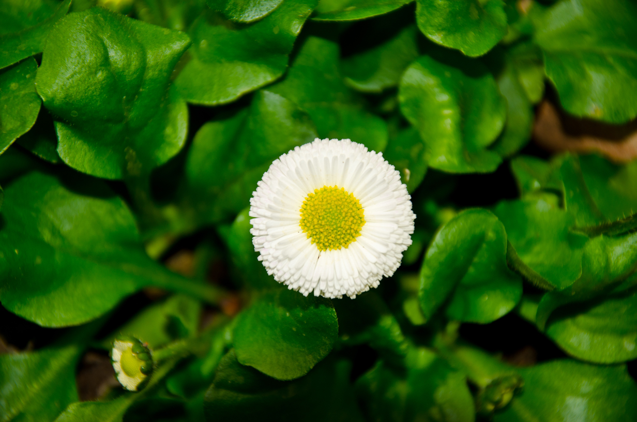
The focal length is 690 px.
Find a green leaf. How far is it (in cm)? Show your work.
Position in the image: (112, 93)
Edges: (90, 9), (137, 175)
Size in pixels = sqrt((137 - 90)^2 + (175 - 9)^2) = 173 px
Actual size: about 3.7 cm
Distance = focal length * actual size / size in pixels = 690 * 3.7 / 173 = 14.8 cm
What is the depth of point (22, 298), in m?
0.15
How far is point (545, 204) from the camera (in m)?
0.16
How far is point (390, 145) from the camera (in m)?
0.16
